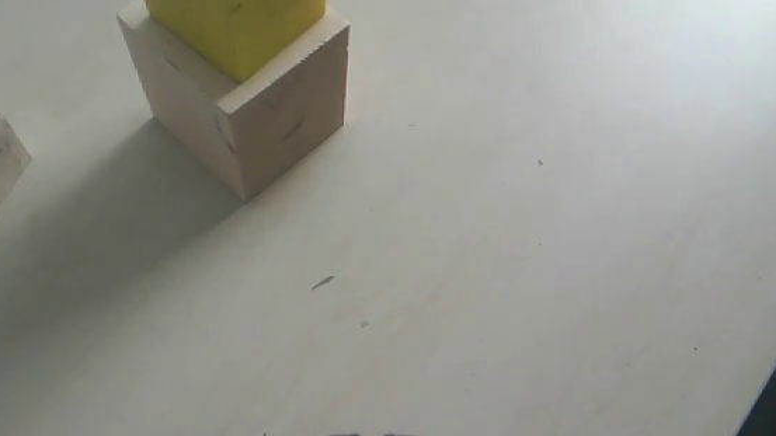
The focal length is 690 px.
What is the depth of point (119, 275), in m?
0.365
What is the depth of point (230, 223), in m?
0.381
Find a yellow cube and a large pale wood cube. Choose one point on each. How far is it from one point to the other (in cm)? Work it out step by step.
Yellow cube: pixel (239, 34), depth ≈ 29.5 cm
Large pale wood cube: pixel (251, 128), depth ≈ 33.4 cm
Offset in the image plane ≈ 3.0 cm
Depth offset = 33.4 - 29.5 = 3.9 cm
Straight-line distance = sqrt(offset in the image plane^2 + depth offset^2) = sqrt(3.0^2 + 3.9^2) = 4.9 cm
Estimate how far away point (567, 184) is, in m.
0.406
